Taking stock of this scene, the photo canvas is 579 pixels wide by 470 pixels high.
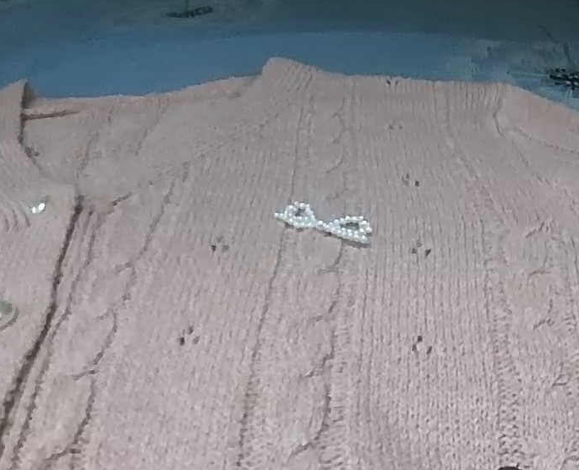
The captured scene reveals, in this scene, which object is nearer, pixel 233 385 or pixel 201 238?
pixel 233 385

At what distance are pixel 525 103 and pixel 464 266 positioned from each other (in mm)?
142

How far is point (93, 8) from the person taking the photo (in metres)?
0.632

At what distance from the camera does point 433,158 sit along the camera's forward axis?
0.870 ft

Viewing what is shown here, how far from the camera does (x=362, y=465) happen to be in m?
0.135

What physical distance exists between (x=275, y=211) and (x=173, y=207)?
0.040 metres

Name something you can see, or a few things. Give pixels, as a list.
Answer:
- blue dandelion-print bedsheet (361,20)

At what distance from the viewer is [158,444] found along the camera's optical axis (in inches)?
5.65

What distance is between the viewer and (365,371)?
0.163 meters

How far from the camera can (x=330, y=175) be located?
257 mm

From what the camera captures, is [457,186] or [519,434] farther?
[457,186]

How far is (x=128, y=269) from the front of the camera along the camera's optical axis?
208 millimetres

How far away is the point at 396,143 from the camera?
278 millimetres

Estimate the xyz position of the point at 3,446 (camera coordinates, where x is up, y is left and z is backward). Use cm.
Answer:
(-5.2, 7.3, -14.1)

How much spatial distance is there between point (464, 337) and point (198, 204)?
118mm

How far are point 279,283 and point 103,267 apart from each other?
0.062 metres

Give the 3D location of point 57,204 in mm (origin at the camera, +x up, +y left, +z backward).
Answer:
(14, 92, -239)

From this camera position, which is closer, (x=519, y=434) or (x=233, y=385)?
(x=519, y=434)
